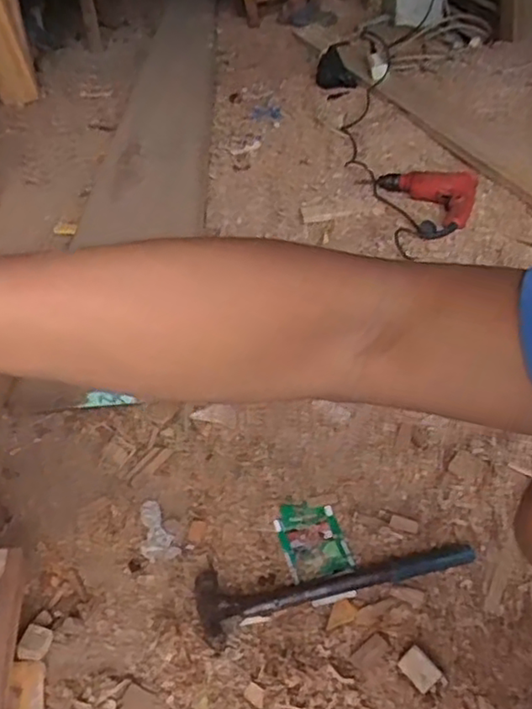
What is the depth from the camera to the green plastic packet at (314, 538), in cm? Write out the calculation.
Edges: (297, 503), (326, 576)
Real span across the line of sight ≈ 10.3 cm
Span in pixels = √((326 − 297)² + (576 − 503)²) = 79 px
Focal length ≈ 660 px
Distance from the camera = focal length × real span / span in pixels = 660 × 10.3 / 79 = 86.1 cm
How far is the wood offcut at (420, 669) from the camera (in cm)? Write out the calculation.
Edges: (404, 653), (434, 686)
Real span across the line of sight ≈ 4.9 cm
Span in pixels = √((434 − 404)² + (686 − 653)²) = 45 px
Distance from the camera = focal length × real span / span in pixels = 660 × 4.9 / 45 = 71.9 cm
